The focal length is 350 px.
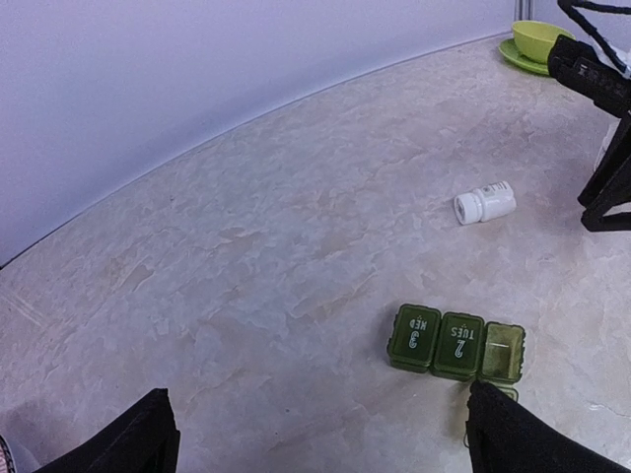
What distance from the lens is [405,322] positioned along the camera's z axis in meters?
0.214

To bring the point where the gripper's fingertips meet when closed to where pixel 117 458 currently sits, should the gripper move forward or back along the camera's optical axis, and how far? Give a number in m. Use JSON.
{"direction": "back", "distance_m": 0.033}

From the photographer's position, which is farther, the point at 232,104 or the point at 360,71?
the point at 360,71

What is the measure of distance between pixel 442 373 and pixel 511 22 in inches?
30.15

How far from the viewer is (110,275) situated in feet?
1.122

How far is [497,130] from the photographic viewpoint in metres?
0.356

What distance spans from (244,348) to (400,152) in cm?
25.5

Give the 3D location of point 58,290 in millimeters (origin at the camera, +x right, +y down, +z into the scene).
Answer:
(-322, 66, 349)

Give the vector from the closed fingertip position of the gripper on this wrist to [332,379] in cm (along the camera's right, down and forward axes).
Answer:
(1.0, 4.7, 13.1)

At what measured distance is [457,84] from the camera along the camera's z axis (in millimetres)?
440

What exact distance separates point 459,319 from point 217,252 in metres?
0.226

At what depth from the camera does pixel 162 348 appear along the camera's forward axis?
269mm

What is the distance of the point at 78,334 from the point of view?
0.297 m

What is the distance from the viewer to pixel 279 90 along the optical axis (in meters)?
0.507

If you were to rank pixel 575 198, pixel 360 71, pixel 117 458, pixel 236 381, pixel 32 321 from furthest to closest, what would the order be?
pixel 360 71, pixel 32 321, pixel 575 198, pixel 236 381, pixel 117 458

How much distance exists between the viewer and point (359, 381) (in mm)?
221

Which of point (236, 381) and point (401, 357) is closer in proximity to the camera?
point (401, 357)

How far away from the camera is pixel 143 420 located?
0.075 m

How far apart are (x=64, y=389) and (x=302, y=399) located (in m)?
0.244

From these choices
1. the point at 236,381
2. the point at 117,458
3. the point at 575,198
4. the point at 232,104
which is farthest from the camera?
the point at 232,104

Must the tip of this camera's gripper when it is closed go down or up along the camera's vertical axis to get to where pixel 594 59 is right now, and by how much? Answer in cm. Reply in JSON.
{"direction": "up", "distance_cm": 14.5}

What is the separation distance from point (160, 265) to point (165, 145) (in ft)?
0.773

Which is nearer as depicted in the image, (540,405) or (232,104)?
(540,405)

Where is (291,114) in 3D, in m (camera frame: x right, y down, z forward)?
(-0.035, -0.171, 0.467)

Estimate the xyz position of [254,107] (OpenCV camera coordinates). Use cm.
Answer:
(-9.5, -20.0, 50.9)

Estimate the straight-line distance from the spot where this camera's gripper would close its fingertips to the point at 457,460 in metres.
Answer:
0.144

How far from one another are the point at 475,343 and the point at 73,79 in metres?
0.529
